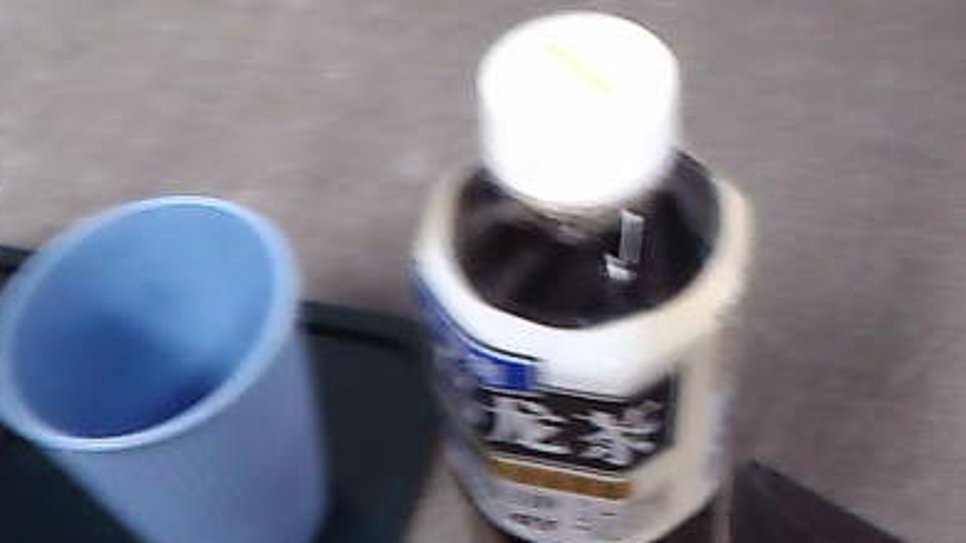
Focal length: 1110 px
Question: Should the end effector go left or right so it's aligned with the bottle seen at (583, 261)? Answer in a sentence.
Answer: To line up with the bottle seen at (583, 261), the gripper must shift right.

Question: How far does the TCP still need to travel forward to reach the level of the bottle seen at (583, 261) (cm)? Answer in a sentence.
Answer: The approach-axis offset between the TCP and the bottle seen at (583, 261) is 7.3 centimeters.

